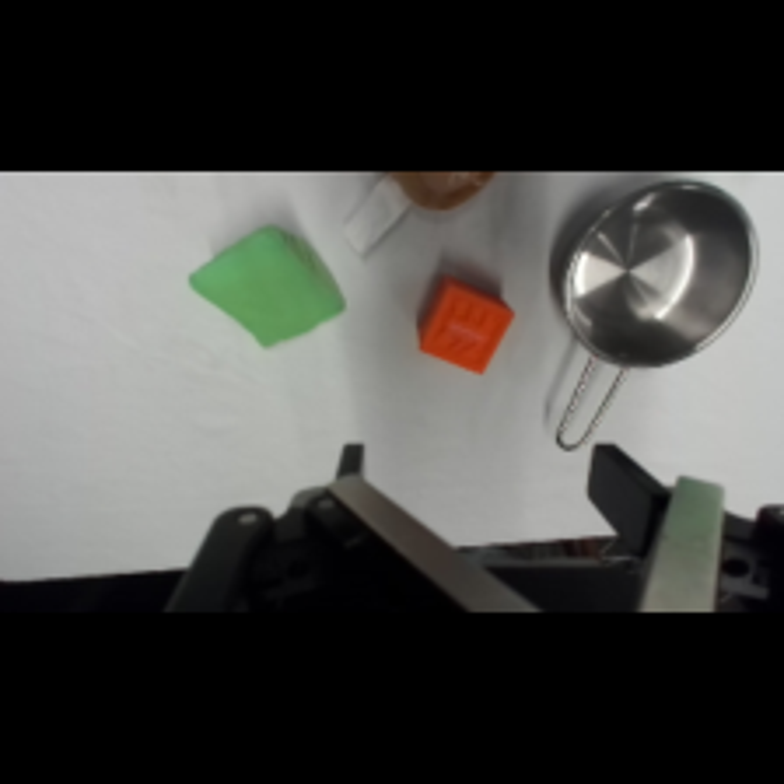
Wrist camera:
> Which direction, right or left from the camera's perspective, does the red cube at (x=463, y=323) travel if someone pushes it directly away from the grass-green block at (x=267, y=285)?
right
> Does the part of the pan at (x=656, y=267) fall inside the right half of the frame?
yes
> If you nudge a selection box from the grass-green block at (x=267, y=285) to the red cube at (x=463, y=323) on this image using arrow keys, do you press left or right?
right
